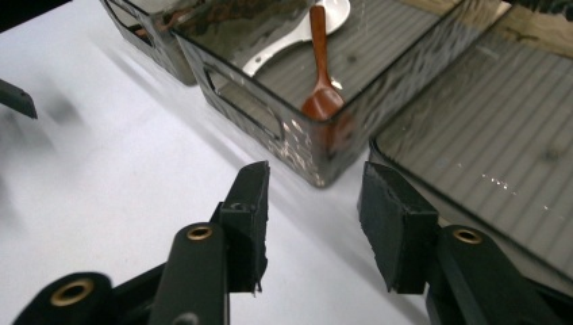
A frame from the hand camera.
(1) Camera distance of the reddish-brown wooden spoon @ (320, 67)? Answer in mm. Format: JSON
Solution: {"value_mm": 266}
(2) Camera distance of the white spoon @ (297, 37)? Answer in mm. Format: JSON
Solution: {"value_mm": 296}
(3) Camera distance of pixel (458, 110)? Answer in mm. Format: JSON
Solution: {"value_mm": 238}
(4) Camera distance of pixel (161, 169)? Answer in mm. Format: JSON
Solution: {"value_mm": 242}
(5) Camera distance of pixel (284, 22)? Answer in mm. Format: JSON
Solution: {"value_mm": 326}
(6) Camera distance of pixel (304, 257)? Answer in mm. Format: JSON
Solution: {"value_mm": 190}
